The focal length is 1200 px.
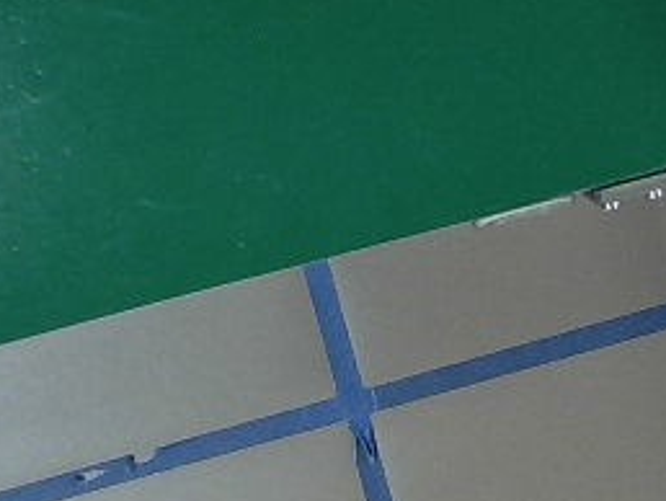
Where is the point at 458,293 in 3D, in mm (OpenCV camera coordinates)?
(48, 16, 459)

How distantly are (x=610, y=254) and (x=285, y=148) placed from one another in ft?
0.50

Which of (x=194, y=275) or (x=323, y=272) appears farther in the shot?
(x=323, y=272)

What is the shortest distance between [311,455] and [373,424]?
0.03 metres

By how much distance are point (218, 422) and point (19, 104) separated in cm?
15.7

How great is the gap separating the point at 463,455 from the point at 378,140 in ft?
0.51

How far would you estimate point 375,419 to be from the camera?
0.47 m

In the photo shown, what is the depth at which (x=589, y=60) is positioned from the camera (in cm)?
37.0

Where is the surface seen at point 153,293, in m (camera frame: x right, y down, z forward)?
(-0.056, 0.013, 0.379)

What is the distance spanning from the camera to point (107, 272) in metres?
0.38

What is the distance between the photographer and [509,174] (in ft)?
1.23

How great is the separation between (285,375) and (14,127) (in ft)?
0.49

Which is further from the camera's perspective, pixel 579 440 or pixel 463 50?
pixel 579 440

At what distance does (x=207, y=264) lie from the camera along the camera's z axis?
378mm

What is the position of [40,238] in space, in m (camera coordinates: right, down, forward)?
(-0.091, -0.004, 0.376)

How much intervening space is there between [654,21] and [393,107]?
85mm

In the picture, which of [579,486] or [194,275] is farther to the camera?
[579,486]

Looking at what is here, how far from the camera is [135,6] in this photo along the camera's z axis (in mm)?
365

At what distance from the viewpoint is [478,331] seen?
0.46 m

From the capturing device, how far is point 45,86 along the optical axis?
0.37 metres

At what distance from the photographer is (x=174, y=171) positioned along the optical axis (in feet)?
1.23
